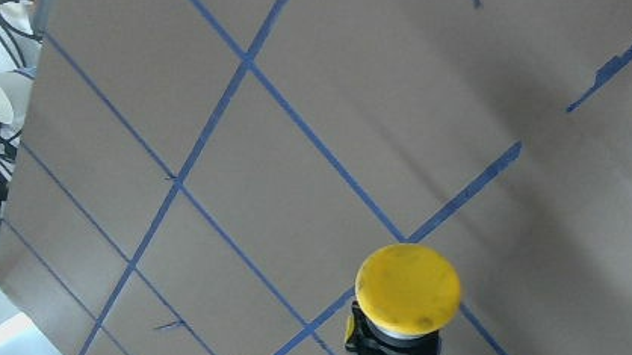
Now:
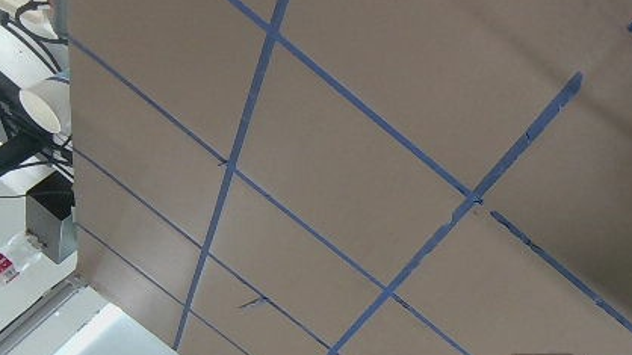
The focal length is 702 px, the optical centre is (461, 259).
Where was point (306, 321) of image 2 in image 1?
[220, 351]
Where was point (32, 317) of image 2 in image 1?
out of view
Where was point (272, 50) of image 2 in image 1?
[243, 78]
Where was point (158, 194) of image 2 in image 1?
[97, 200]
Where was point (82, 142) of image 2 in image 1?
[31, 138]
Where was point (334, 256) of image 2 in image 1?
[263, 286]
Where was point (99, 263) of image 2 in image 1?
[16, 264]
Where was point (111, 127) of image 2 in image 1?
[65, 127]
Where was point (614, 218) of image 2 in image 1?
[533, 282]
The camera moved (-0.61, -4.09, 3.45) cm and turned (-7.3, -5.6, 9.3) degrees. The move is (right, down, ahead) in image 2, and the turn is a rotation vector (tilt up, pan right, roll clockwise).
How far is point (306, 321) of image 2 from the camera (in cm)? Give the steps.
Match in image 1: (220, 351)
Lens distortion: small
With the camera's turn undone = (220, 351) rotated by (7.3, 5.6, -9.3) degrees = (307, 291)
Parallax in y = 291 − 321 = -30 px
Pixels from centre = 291 − 259 = 32 px
Depth = (focal length × move down − pixels from centre × move ahead) ÷ parallax = (702 × (-4.09) − 32 × 3.45) ÷ (-30) = (-2871.18 − 110.4) ÷ (-30) = -2981.58 ÷ (-30) = 99.4 cm
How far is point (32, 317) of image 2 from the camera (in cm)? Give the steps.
Match in image 1: out of view, so can't triangulate
Depth by eye ≈ 158.2 cm
